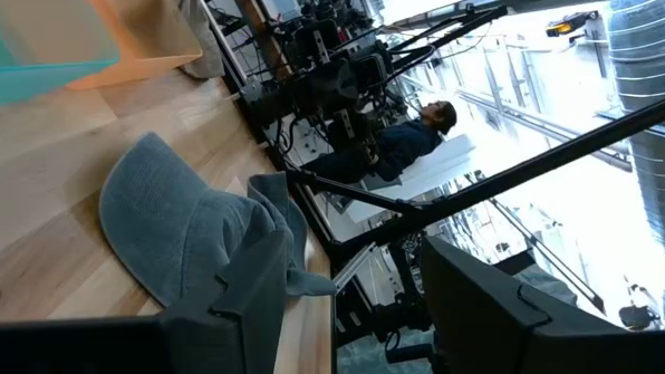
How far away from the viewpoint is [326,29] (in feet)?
1.826

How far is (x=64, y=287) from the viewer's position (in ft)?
0.676

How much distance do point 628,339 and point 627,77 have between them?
2528 mm

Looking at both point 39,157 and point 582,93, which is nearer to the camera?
point 39,157

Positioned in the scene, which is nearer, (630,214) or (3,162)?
(3,162)

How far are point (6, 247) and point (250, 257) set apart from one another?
0.183 meters

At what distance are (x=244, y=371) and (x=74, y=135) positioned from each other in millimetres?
270

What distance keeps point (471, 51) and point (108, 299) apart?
475.5cm

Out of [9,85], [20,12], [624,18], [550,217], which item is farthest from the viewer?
[550,217]

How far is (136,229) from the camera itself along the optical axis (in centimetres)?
26.9

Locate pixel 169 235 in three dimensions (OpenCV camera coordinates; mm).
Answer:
(-129, 38, 285)

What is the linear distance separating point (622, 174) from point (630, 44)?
51.36 inches

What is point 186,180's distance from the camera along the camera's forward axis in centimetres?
30.5

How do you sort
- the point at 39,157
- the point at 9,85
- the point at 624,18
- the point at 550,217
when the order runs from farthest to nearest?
the point at 550,217 → the point at 624,18 → the point at 39,157 → the point at 9,85

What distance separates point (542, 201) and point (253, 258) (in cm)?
427.6

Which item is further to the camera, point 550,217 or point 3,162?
point 550,217

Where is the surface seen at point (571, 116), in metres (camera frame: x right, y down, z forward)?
(2.135, -0.627, 3.186)

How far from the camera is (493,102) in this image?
4144mm

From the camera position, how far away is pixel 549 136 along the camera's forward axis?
3510 mm

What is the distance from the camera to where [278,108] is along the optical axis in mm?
664

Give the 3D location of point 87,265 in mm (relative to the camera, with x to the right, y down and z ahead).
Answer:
(-154, 49, 226)

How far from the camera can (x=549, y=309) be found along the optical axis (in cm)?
6.4

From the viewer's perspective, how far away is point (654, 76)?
6.016 ft
